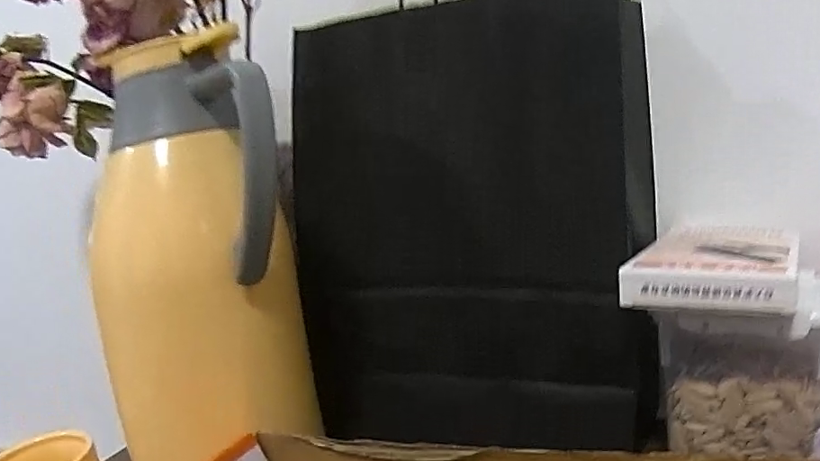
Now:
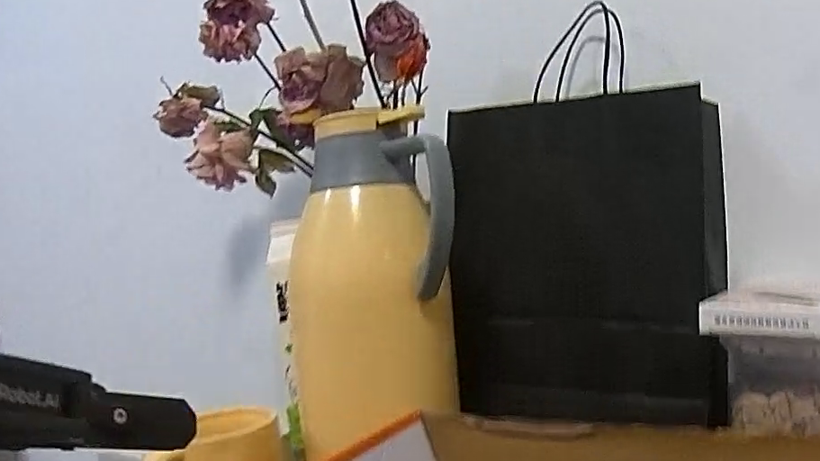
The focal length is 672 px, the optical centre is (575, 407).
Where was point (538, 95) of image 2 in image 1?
[405, 1]
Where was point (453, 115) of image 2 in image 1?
[299, 35]
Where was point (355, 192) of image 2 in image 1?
[162, 146]
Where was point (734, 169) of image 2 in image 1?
[664, 83]
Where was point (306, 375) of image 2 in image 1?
[121, 387]
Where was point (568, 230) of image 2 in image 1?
[445, 171]
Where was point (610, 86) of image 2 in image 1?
out of view
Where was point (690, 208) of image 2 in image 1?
[606, 135]
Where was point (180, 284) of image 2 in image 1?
[41, 261]
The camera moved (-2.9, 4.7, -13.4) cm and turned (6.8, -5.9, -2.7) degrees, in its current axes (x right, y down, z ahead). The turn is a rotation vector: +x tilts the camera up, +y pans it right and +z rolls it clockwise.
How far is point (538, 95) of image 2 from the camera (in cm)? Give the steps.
Match in image 1: (405, 1)
Lens distortion: too large to triangulate
Depth by eye ≈ 65.0 cm
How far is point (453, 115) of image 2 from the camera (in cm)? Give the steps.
Match in image 1: (299, 35)
Lens distortion: too large to triangulate
Depth by eye ≈ 58.5 cm
